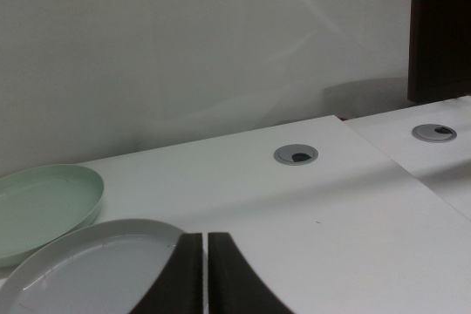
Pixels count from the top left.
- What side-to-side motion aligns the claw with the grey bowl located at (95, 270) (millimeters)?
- 98 mm to the left.
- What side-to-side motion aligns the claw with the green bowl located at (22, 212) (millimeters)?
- 218 mm to the left.
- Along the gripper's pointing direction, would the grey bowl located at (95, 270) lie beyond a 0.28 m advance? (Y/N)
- N.
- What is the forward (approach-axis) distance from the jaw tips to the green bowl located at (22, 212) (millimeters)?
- 336 mm.
